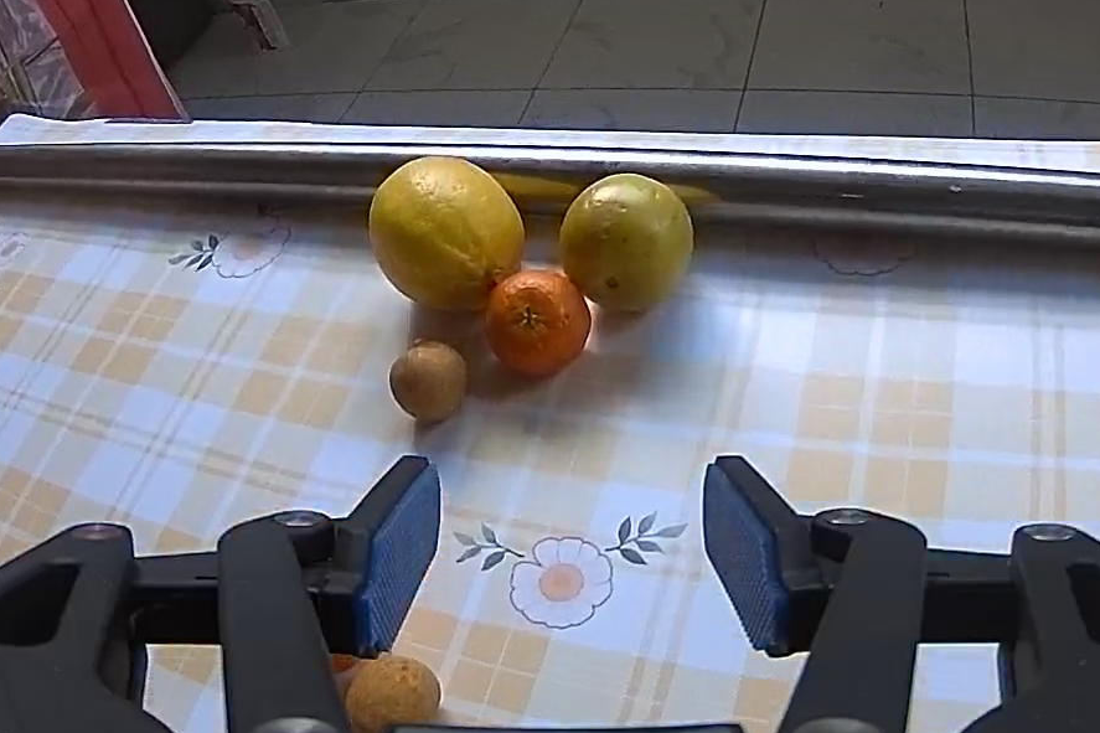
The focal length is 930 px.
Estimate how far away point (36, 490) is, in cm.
33.3
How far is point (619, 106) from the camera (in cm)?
123.3
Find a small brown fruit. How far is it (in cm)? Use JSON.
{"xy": [429, 378], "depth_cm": 30.4}
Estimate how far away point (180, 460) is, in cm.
32.8
